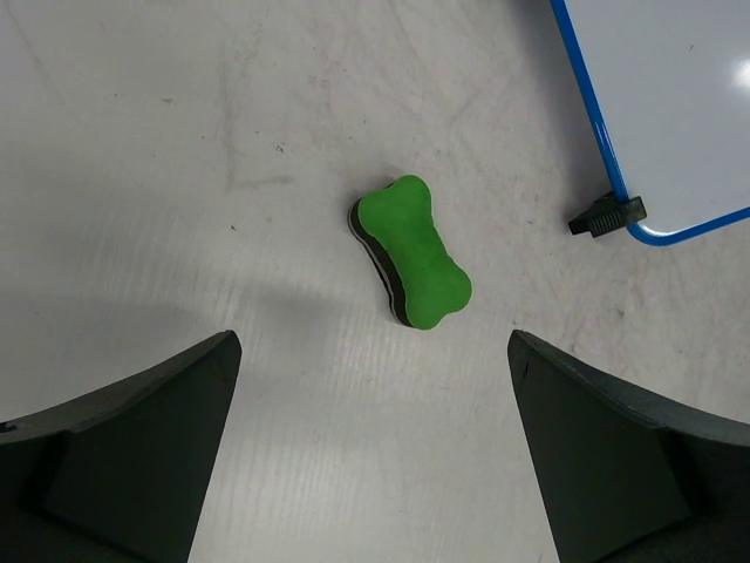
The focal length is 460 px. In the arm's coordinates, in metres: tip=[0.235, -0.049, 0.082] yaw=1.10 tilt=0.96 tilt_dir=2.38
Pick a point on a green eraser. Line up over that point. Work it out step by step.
Green eraser: at (391, 222)
Spot straight below the gripper: (314, 327)
Error right in the picture: about 0.032 m
Error up in the picture: about 0.050 m
Picture right, in the arm's axes = (cos(yaw), sin(yaw)) = (cos(1.10), sin(1.10)) = (0.454, 0.891)
Picture up, in the arm's axes = (-sin(yaw), cos(yaw)) = (-0.891, 0.454)
Move = error right * picture right + error up * picture up = 0.032 * (0.454, 0.891) + 0.050 * (-0.891, 0.454) = (-0.030, 0.051) m
Goal = tip + move = (0.235, -0.049) + (-0.030, 0.051) = (0.205, 0.002) m
Distance to move = sqrt((-0.030)^2 + 0.051^2) = 0.059 m
Lined up before moving (within 0.02 m)? 0.059 >= 0.02, so no
